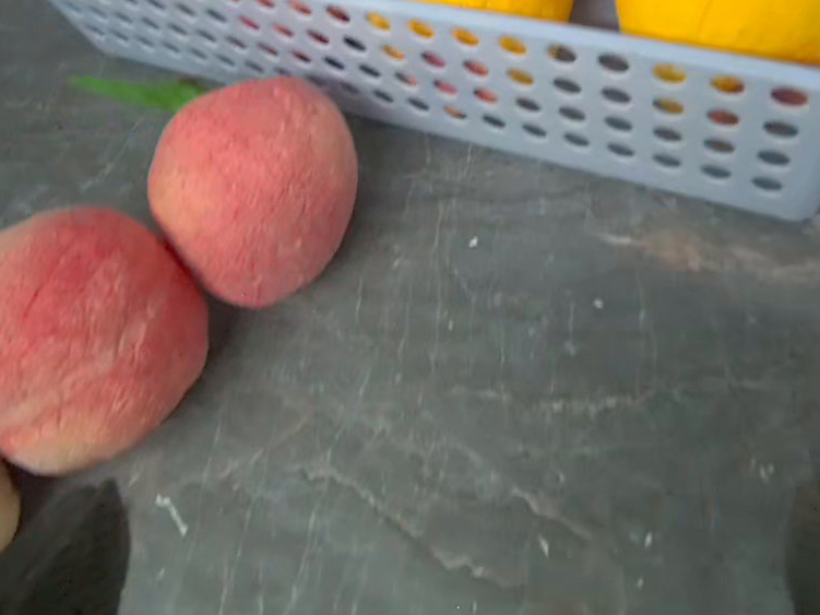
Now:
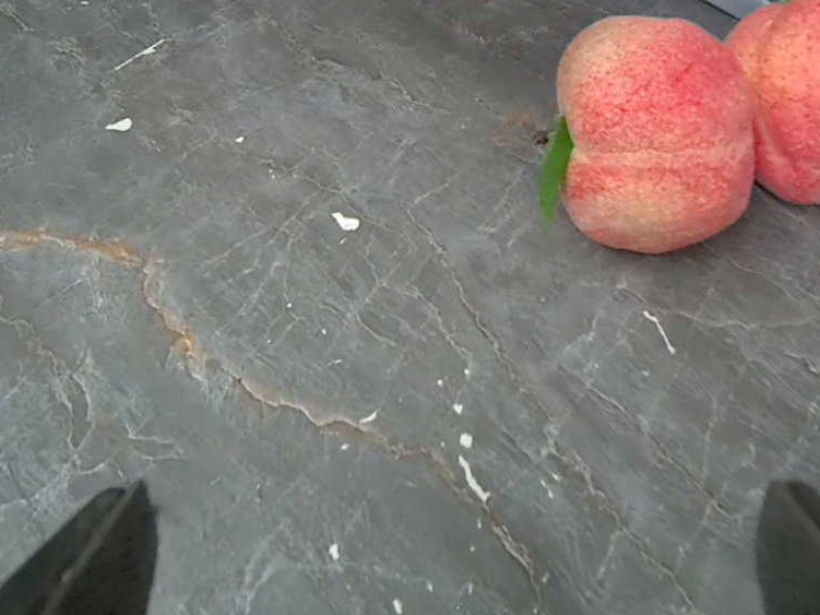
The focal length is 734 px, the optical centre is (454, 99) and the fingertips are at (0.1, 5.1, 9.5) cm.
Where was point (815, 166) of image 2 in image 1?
[247, 282]
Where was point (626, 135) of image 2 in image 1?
out of view
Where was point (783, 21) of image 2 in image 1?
[161, 157]
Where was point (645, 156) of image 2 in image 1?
[29, 405]
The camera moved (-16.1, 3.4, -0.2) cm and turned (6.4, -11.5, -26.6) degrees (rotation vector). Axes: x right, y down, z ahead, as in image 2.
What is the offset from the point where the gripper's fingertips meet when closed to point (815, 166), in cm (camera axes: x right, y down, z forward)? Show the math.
Match in image 1: (247, 282)
Lens distortion: small
Corrected for the turn = (247, 282) rotated by (-6.4, 11.5, 26.6) degrees = (315, 280)
Disparity in x = 315 - 815 = -500 px
Pixels from centre = 315 - 454 = -139 px
Depth = (focal length * move right - pixels from centre * move ahead) / disparity = (734 * (-16.1) - (-139) * (-0.2)) / (-500) = (-11817.4 - 27.8) / (-500) = -11845.2 / (-500) = 23.7 cm
Right of the camera: about 11.6 cm
Down from the camera: about 2.0 cm
From the fingertips = (right, down, depth) - fingertips = (11.6, 2.0, 23.7) - (0.1, 5.1, 9.5) = (11.5, -3.1, 14.2) cm
Between the fingers? no
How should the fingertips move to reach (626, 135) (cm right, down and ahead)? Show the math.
Match in image 1: out of view, so can't triangulate
Depth: about 21.8 cm
Right of the camera = (x - centre x) * depth / focal length = (626 - 454) * 21.8 / 734 = 5.1 cm
Down from the camera = (y - centre y) * depth / focal length = (135 - 99) * 21.8 / 734 = 1.1 cm
From the fingertips = (right, down, depth) - fingertips = (5.1, 1.1, 21.8) - (0.1, 5.1, 9.5) = (5.0, -4.0, 12.3) cm
Between the fingers? no
